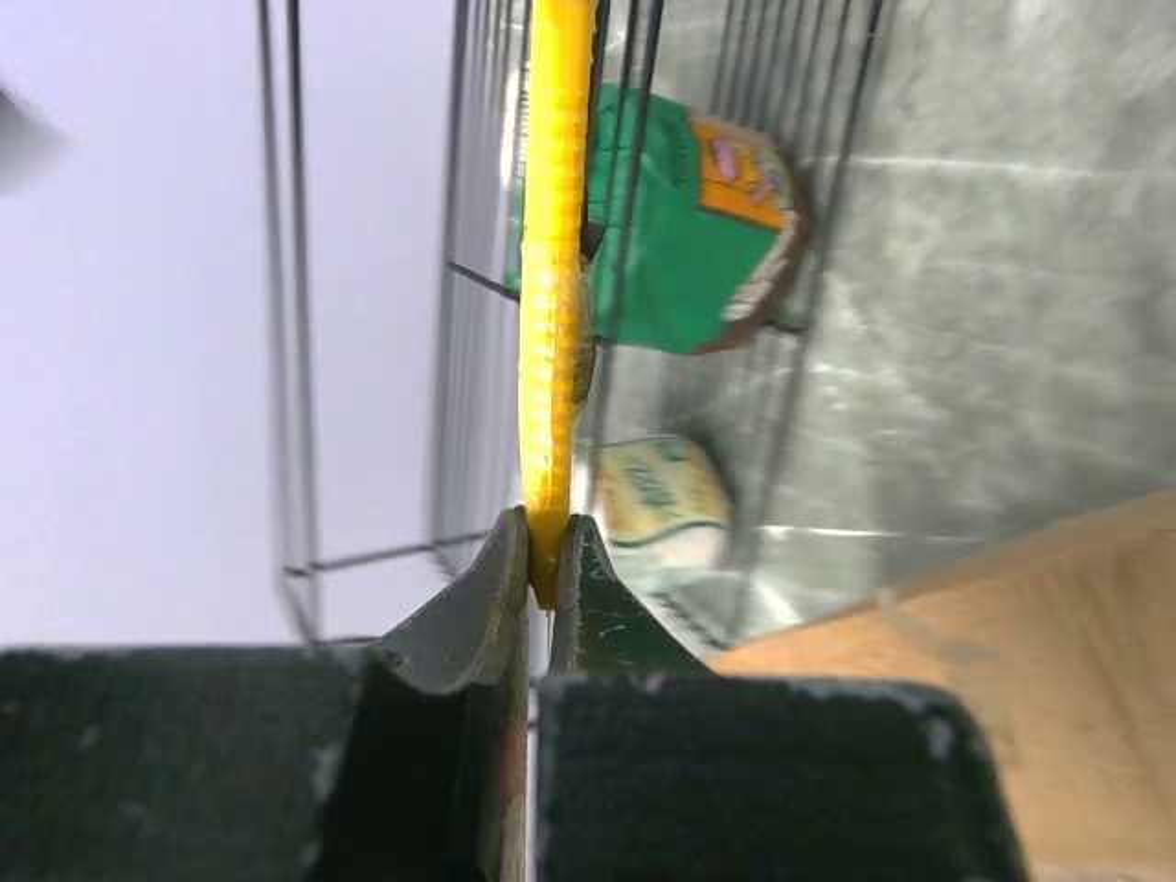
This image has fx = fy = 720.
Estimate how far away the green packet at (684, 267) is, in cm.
35.2
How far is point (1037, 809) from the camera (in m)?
0.14
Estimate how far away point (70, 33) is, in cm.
48.7
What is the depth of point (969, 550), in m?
0.34
